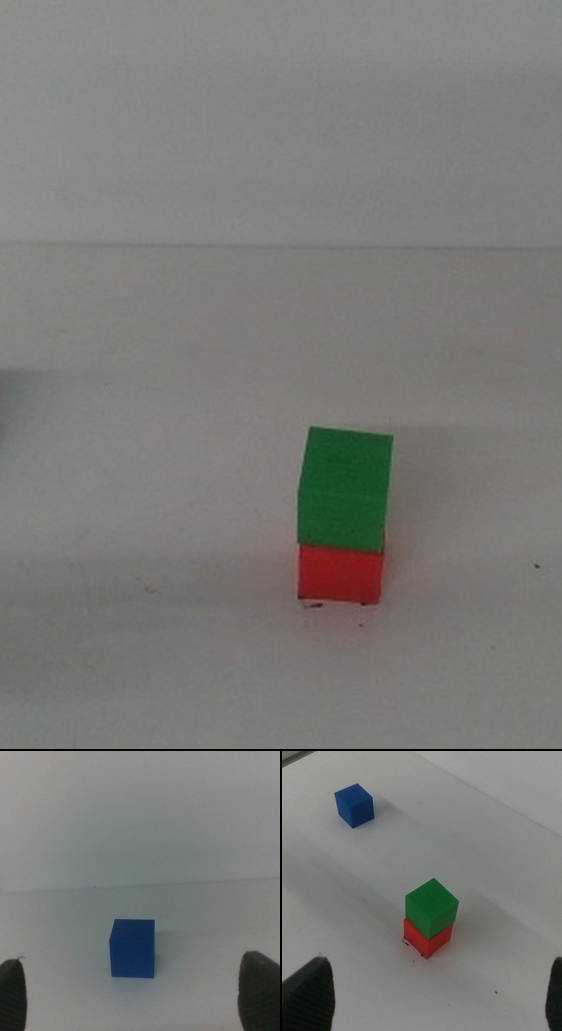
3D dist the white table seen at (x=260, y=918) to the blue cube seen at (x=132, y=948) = 9.1 inches
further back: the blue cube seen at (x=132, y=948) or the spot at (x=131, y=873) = the spot at (x=131, y=873)
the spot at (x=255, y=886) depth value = 24.7 inches
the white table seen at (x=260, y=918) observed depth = 20.9 inches
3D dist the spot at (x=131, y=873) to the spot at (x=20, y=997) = 20.6 inches
